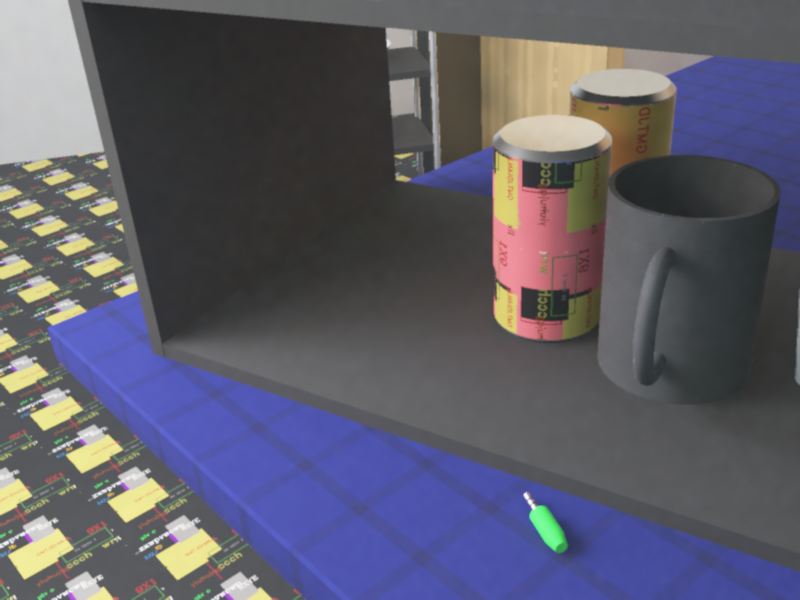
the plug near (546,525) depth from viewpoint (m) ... 0.408
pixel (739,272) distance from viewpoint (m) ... 0.437
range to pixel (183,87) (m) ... 0.527
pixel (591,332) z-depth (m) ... 0.541
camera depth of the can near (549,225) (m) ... 0.490
